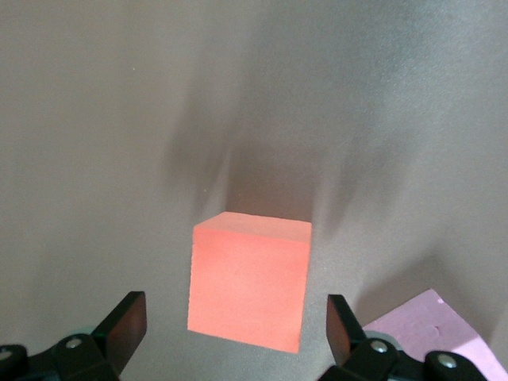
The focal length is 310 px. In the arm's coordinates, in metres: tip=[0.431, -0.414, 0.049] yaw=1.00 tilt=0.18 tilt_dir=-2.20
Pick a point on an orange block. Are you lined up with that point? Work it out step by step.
Orange block: at (249, 269)
Going straight down, the gripper lands at: (237, 310)
Error right in the picture ≈ 0.008 m
Error up in the picture ≈ 0.024 m
Picture right, in the arm's axes = (cos(yaw), sin(yaw)) = (cos(1.00), sin(1.00)) = (0.540, 0.841)
Picture up, in the arm's axes = (-sin(yaw), cos(yaw)) = (-0.841, 0.540)
Move = error right * picture right + error up * picture up = 0.008 * (0.540, 0.841) + 0.024 * (-0.841, 0.540) = (-0.016, 0.020) m
New position = tip + move = (0.431, -0.414) + (-0.016, 0.020) = (0.415, -0.394) m
Length of the move = sqrt((-0.016)^2 + 0.020^2) = 0.026 m
Lined up (within 0.02 m)? 0.026 >= 0.02, so no
